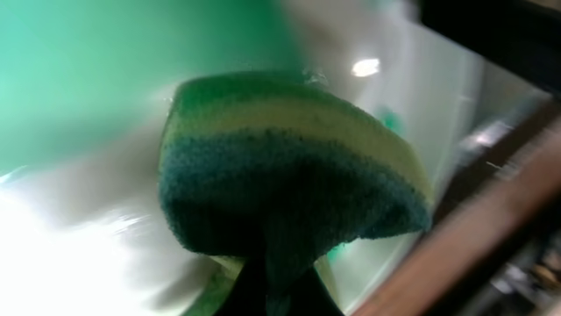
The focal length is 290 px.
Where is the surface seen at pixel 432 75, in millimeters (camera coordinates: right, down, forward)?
(63, -35, 118)

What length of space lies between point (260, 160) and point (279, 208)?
0.015 m

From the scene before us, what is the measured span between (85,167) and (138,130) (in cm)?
1.5

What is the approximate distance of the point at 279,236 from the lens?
0.075 m

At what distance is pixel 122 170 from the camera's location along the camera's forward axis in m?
0.073

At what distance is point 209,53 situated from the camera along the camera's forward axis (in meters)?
0.069

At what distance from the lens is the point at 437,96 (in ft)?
0.414

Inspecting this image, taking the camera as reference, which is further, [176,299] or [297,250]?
[176,299]

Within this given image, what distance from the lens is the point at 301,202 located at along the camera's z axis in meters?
0.074

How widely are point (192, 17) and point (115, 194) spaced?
0.049m

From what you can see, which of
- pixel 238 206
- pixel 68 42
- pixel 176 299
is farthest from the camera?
pixel 176 299

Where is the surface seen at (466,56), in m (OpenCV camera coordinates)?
(0.081, -0.045, 0.123)

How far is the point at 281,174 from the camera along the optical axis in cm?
7.2

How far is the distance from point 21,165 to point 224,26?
0.054 m

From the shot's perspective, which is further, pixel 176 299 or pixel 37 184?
pixel 176 299

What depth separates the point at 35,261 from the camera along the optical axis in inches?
2.83

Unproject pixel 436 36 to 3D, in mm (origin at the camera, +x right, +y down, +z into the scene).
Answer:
(60, -47, 108)

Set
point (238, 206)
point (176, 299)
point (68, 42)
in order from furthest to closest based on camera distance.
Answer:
1. point (176, 299)
2. point (238, 206)
3. point (68, 42)

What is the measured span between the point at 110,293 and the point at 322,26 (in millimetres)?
103

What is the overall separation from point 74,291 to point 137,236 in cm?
2.4

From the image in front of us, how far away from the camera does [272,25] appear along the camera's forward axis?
7.3cm

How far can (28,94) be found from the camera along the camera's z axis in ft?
0.182
